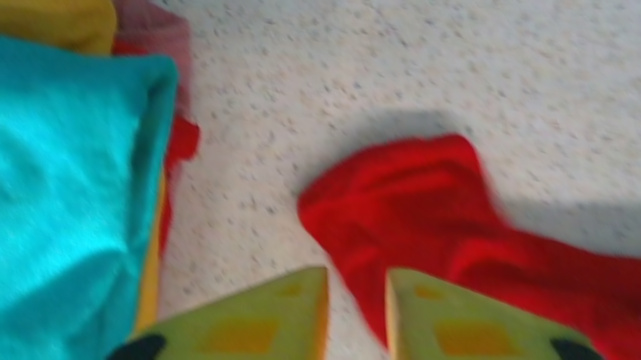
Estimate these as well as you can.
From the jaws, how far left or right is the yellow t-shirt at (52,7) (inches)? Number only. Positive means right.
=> -4.2
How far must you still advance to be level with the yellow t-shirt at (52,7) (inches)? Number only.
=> 3.3
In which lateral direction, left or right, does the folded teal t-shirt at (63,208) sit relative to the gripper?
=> left
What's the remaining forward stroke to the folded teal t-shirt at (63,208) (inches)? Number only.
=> 1.4
